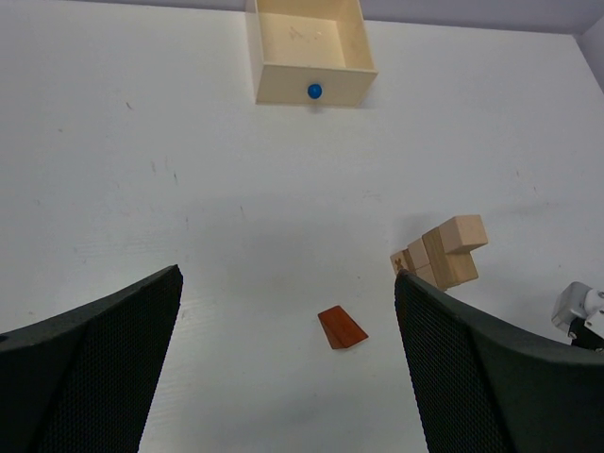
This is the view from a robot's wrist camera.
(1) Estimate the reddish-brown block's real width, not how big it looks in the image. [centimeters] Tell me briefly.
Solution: I'd estimate 3.4 cm.
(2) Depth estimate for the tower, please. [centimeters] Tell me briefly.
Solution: 37.3 cm, roughly.
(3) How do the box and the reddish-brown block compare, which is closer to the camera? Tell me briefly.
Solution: The nearer one is the reddish-brown block.
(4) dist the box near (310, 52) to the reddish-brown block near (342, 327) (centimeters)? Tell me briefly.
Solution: Just about 39.6 cm.
